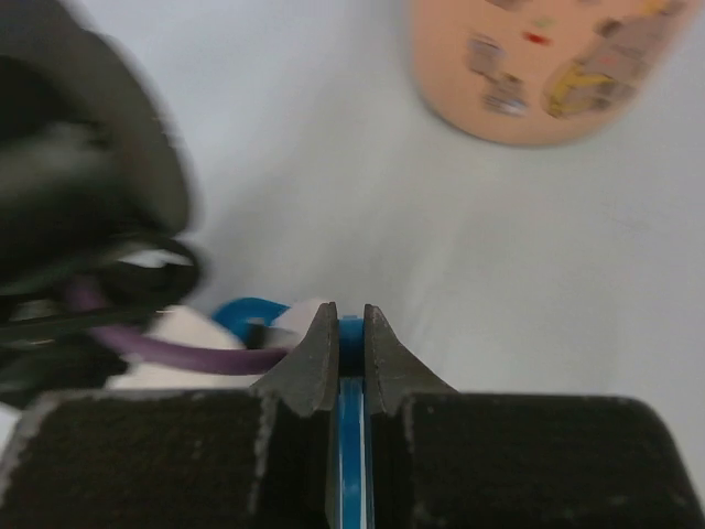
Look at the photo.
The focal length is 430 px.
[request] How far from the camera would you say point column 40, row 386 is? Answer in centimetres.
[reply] 16
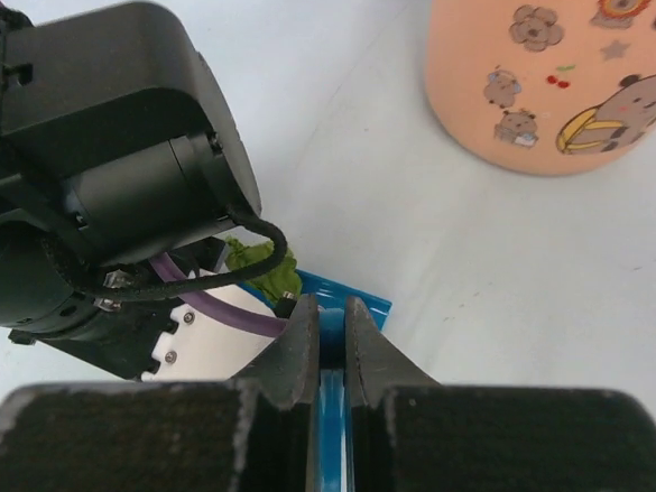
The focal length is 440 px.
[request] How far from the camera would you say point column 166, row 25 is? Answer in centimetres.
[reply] 11
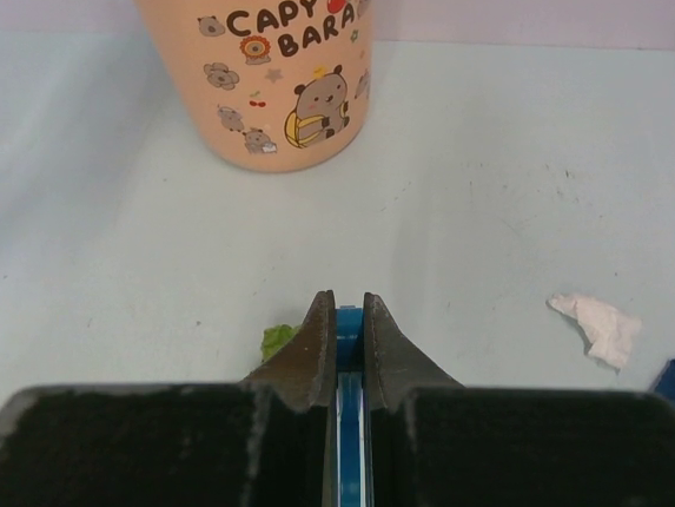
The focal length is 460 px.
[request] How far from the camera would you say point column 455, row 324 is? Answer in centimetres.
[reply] 40
